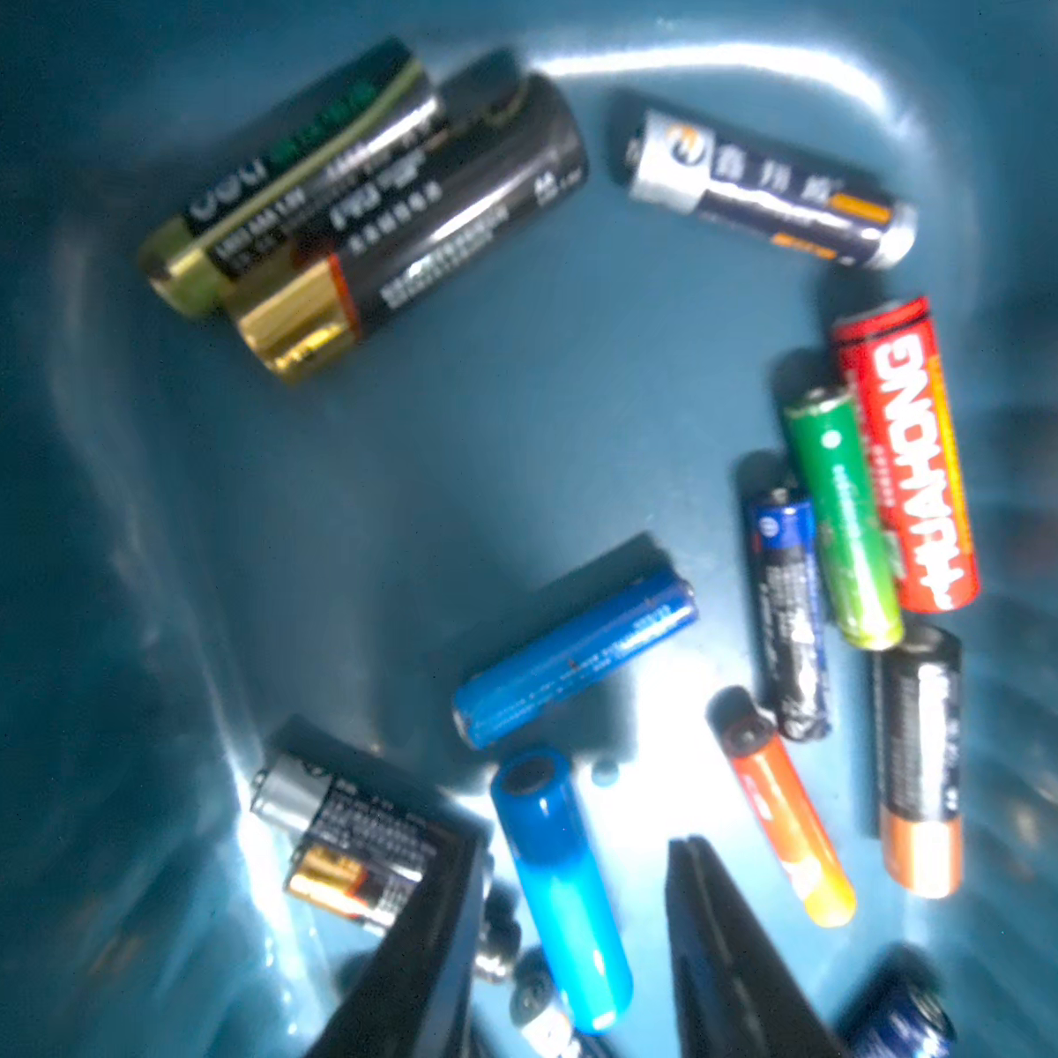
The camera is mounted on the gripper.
will need to grip the blue battery @ 649,611, how wide is it
Tell me briefly.
=> Roughly 1.0 cm.
I'm curious how long the blue battery @ 649,611 is. Answer in a sentence.
=> I'd say 4.4 cm.
Give me the range from the camera to the blue battery @ 649,611. Answer in a sentence.
=> I'd say 9.8 cm.
